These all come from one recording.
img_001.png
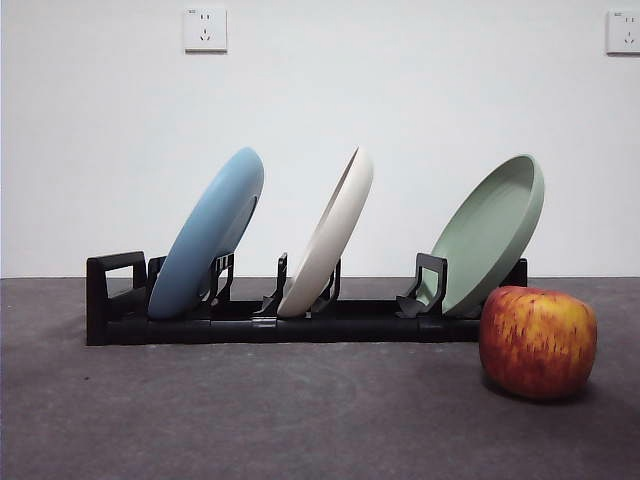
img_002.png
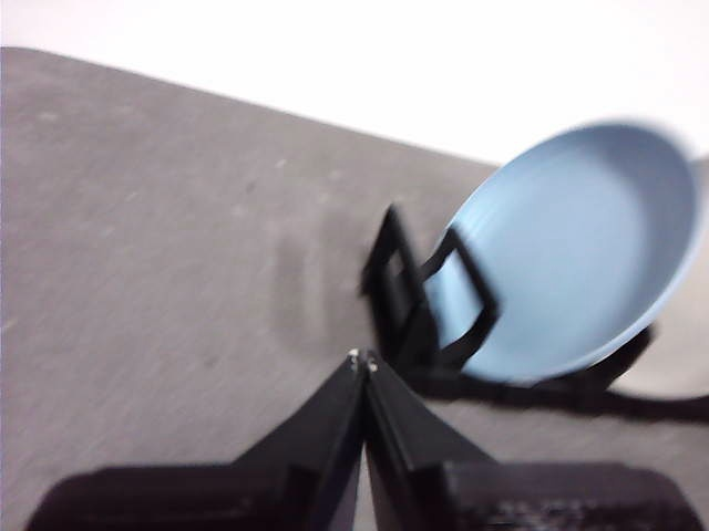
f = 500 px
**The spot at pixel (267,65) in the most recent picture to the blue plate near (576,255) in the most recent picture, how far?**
roughly 527 mm

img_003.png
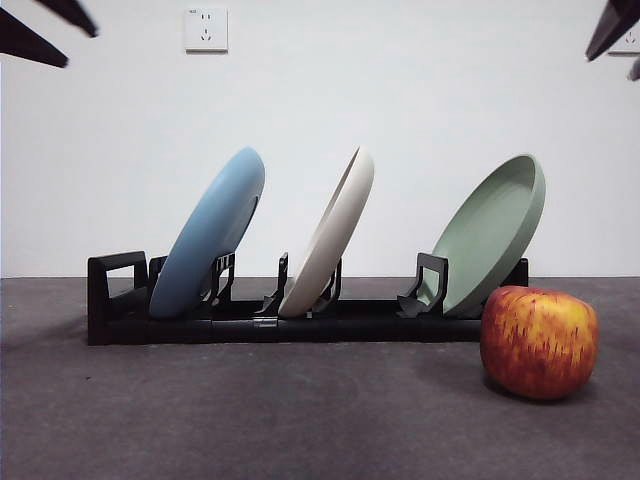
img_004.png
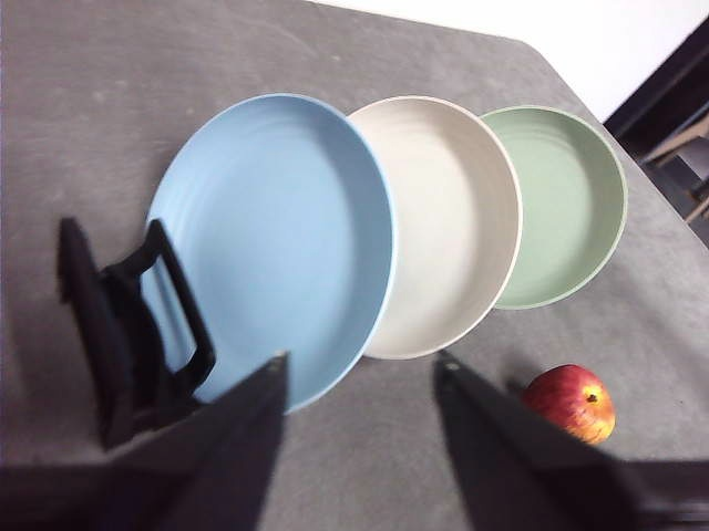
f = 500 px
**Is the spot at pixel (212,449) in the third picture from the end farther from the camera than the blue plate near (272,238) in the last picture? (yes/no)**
no

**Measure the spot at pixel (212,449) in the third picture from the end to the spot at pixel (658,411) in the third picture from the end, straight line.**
roughly 322 mm

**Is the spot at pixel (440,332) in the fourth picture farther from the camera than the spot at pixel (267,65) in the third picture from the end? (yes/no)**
no

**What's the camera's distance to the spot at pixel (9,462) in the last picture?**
roughly 282 mm

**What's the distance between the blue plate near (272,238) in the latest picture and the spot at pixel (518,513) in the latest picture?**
roughly 275 mm

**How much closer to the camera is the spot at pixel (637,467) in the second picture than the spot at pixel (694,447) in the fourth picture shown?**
212 mm

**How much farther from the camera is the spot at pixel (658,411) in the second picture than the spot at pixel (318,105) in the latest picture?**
69 mm

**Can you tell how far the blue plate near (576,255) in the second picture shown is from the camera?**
roughly 352 mm

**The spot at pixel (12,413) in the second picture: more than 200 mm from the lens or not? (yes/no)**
yes

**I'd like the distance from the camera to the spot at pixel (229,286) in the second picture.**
roughly 366 mm

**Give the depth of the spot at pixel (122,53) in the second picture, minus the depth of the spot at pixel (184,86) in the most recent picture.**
151 mm

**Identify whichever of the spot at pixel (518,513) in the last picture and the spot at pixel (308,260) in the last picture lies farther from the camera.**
the spot at pixel (308,260) in the last picture

